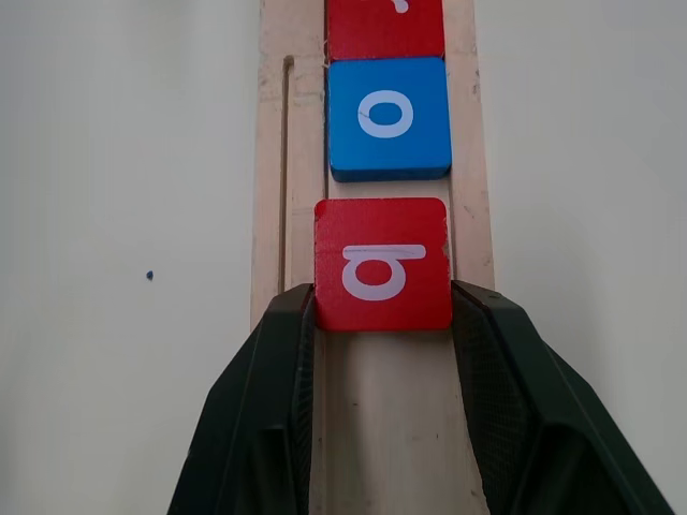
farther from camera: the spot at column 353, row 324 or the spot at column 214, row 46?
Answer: The spot at column 214, row 46
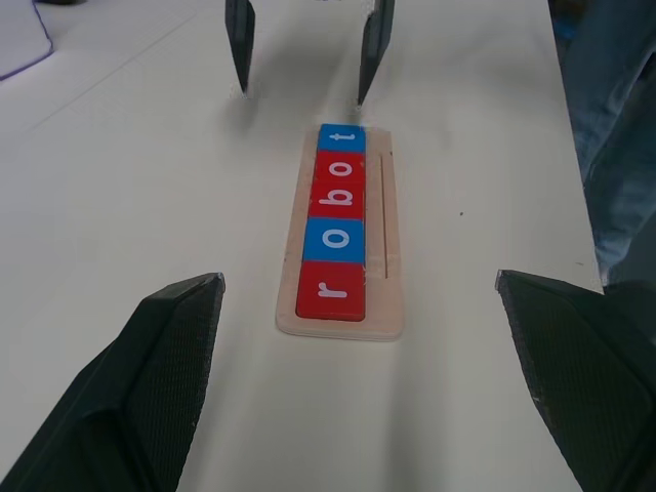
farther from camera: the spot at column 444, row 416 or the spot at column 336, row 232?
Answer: The spot at column 336, row 232
